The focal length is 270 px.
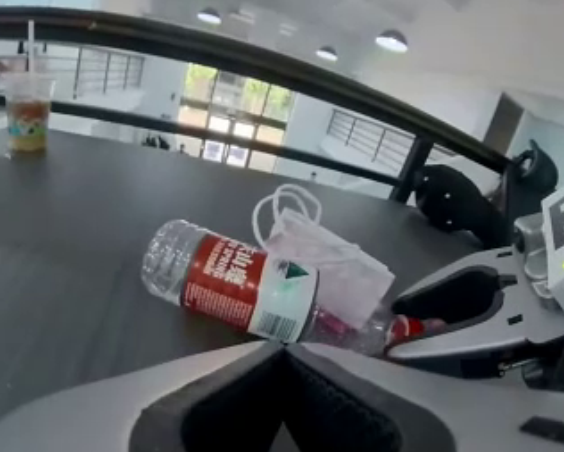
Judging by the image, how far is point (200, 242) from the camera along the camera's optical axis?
19.1 cm

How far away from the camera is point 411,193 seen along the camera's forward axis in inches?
33.91

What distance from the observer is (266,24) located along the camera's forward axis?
530.6 cm

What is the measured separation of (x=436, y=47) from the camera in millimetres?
4138

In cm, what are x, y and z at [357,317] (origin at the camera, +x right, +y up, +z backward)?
(6.6, -8.1, -22.8)

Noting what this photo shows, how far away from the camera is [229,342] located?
199 mm

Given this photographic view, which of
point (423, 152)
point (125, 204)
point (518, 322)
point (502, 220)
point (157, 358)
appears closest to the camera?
point (518, 322)

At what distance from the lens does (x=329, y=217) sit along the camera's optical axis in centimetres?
49.1

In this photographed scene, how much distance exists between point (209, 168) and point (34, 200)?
0.323 metres

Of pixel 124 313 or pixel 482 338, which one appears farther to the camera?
pixel 124 313

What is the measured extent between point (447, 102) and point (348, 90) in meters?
4.850

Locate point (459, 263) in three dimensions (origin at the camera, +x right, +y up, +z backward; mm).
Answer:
(152, -34, -209)

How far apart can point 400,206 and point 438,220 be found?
0.405 ft

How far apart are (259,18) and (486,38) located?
466.3 centimetres

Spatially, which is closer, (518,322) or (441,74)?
(518,322)

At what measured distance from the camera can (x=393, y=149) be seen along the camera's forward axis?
17.257 feet

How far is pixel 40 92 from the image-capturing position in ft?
1.047

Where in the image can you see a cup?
(29, 108)
